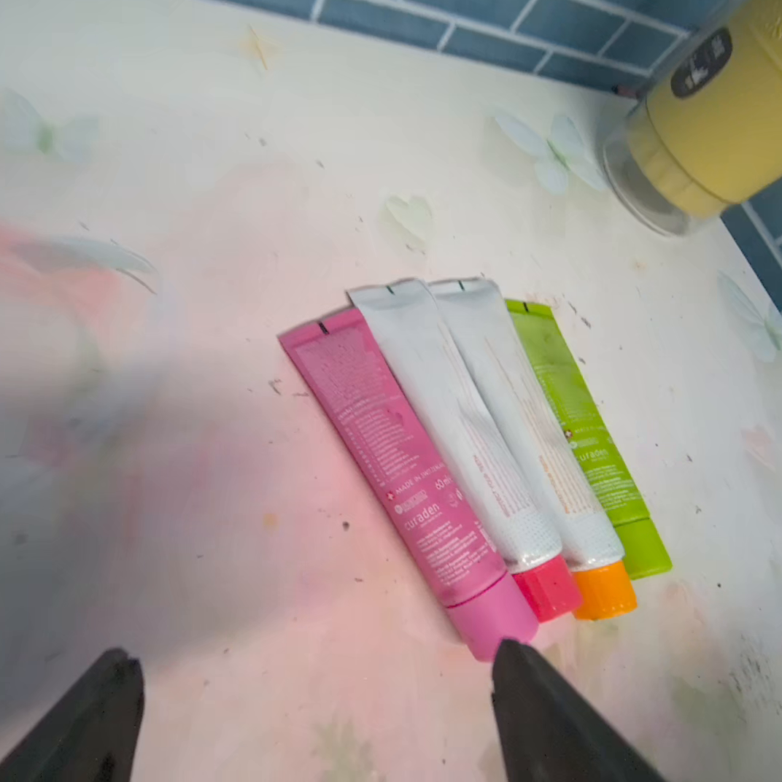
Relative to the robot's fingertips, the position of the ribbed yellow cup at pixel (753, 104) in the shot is higher.
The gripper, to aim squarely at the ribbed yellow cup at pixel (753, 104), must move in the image up.
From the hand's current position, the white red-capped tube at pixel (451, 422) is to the right.
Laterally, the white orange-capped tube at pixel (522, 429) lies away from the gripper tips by 9.7 cm to the right.
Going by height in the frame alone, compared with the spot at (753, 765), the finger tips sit higher.
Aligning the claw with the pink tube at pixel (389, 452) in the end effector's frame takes 2.9 cm to the right and 3.5 cm down.
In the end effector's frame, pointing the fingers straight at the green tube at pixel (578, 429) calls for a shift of 13.1 cm to the right and 5.1 cm down.
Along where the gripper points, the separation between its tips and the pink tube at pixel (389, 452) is 10.5 cm.
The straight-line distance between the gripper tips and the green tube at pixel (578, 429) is 20.3 cm.
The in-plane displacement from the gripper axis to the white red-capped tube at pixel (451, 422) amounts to 5.8 cm to the right and 3.1 cm down.
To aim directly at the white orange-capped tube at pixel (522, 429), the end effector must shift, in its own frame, down.
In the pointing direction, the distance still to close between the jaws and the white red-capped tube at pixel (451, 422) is 12.1 cm.
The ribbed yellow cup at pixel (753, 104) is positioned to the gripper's right.
